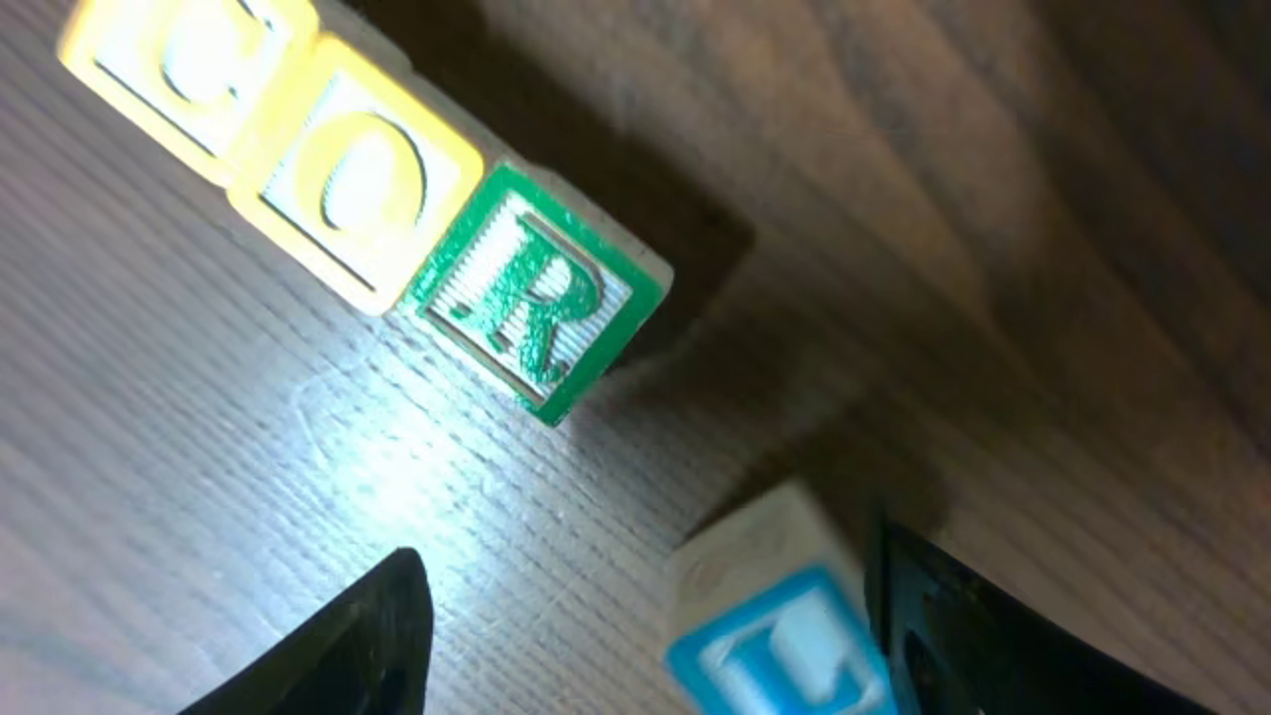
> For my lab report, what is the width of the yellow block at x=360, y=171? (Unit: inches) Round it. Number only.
1
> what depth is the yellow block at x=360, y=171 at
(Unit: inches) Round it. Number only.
4
